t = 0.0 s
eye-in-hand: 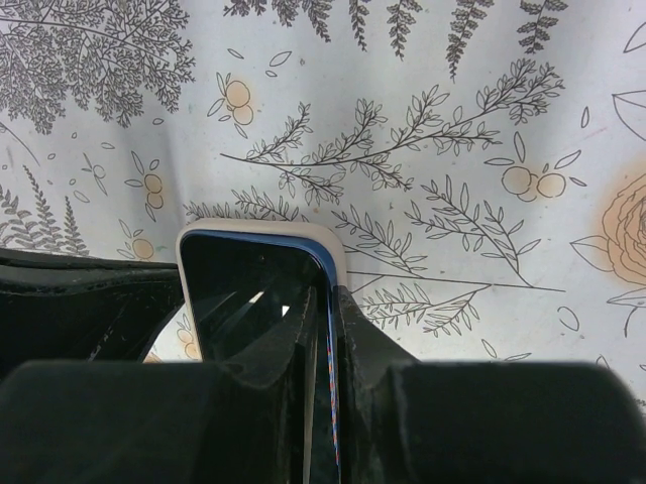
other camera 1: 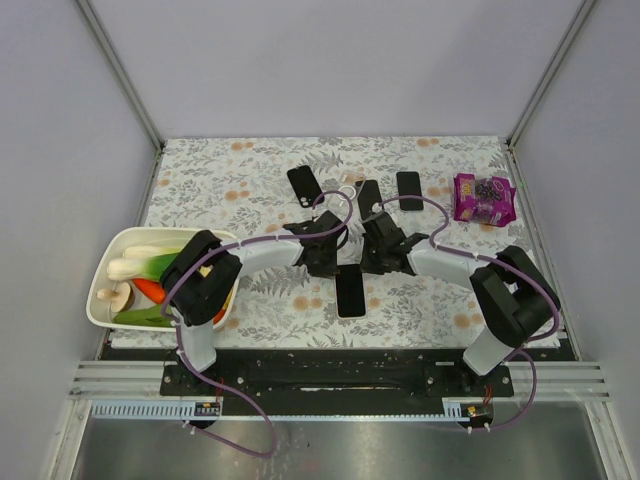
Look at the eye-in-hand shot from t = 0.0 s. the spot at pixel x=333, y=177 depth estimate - 0.150 m
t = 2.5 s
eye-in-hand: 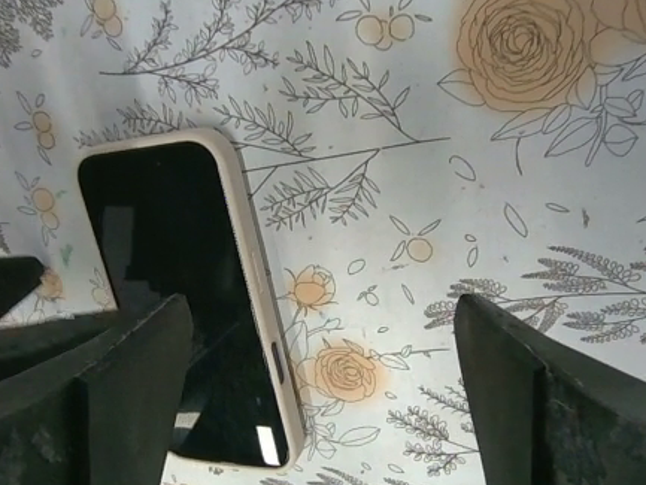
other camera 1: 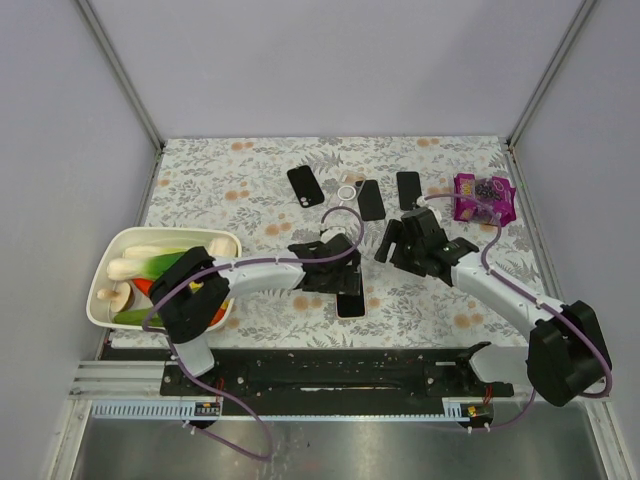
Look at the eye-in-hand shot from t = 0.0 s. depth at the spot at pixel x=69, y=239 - 0.212 m
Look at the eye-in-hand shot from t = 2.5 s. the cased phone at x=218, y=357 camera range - 0.248 m
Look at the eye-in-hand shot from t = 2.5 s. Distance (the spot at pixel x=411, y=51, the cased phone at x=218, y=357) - 0.145 m
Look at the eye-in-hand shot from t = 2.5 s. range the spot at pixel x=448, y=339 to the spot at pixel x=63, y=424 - 0.161 m
